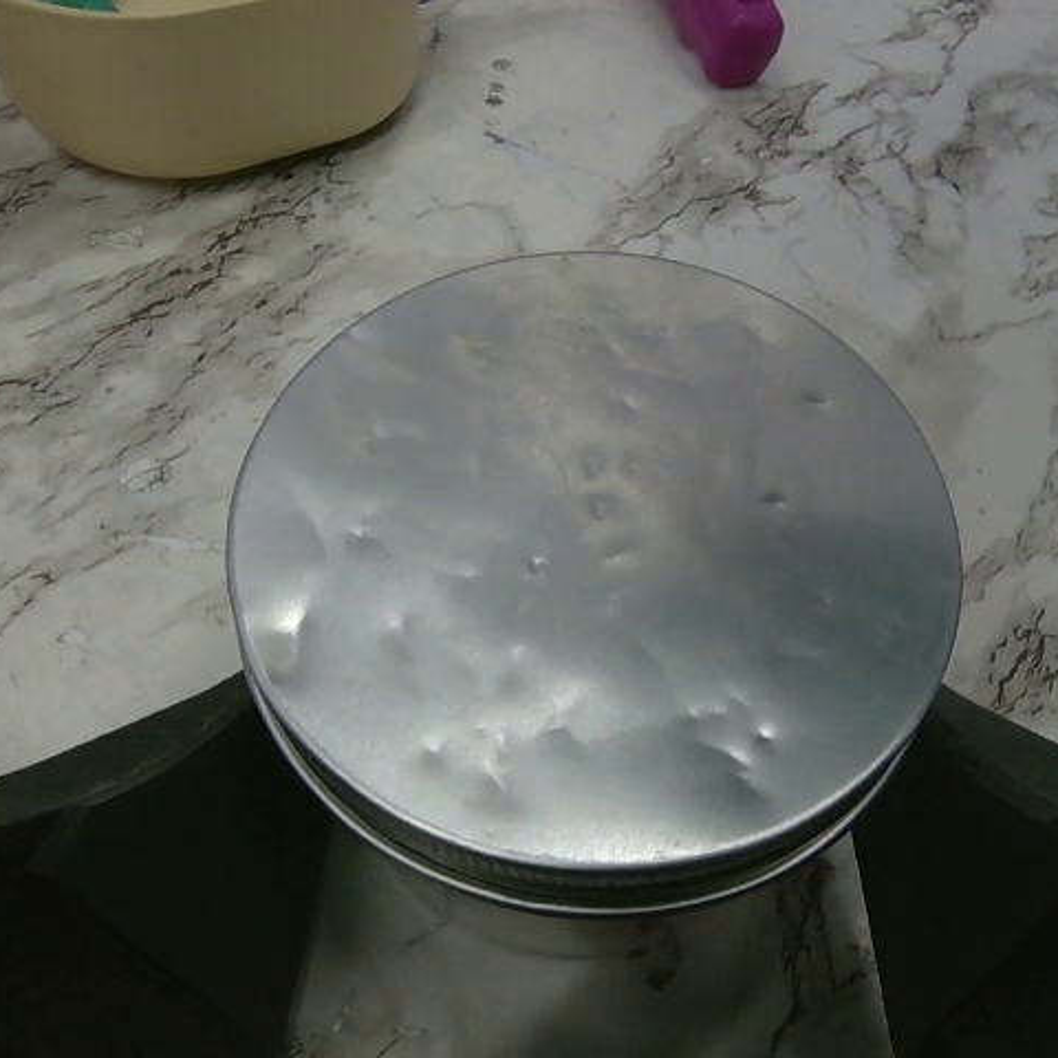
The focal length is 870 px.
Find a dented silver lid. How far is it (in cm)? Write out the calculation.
Position in the image: (596, 563)
Endpoints: (237, 611), (954, 541)
Size in pixels = sqrt((954 - 237)^2 + (611 - 541)^2) = 720 px
Physical size: about 7.7 cm
Distance from the camera = focal length * physical size / size in pixels = 870 * 7.7 / 720 = 9.3 cm
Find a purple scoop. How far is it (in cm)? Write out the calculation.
Position in the image: (735, 34)
Endpoints: (686, 44), (779, 44)
Size in pixels = 779 - 686 = 93 px
Physical size: about 2.9 cm
Distance from the camera = focal length * physical size / size in pixels = 870 * 2.9 / 93 = 27.1 cm
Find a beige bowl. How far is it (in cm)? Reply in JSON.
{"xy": [166, 87], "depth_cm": 18.3}
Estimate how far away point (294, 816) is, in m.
0.119
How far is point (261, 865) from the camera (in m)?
0.109
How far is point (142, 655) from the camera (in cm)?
14.9
